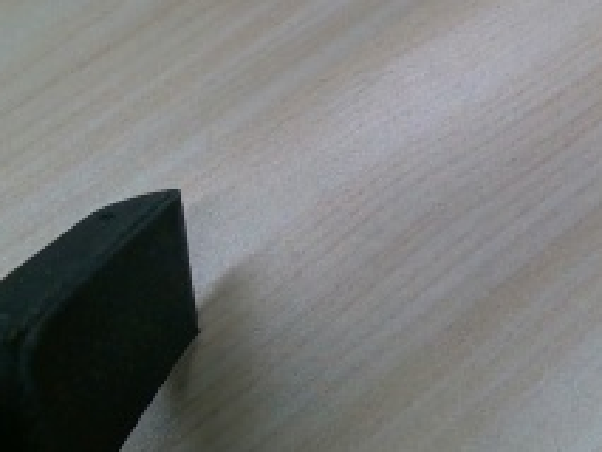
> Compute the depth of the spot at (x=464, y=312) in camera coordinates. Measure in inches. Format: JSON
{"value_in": 5.2}
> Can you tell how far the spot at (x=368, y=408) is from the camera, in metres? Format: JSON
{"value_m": 0.129}
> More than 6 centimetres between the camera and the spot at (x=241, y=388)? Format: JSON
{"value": true}
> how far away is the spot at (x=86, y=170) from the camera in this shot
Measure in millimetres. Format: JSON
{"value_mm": 164}
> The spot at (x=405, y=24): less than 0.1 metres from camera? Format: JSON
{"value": false}
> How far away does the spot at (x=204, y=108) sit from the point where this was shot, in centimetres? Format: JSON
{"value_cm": 16.5}
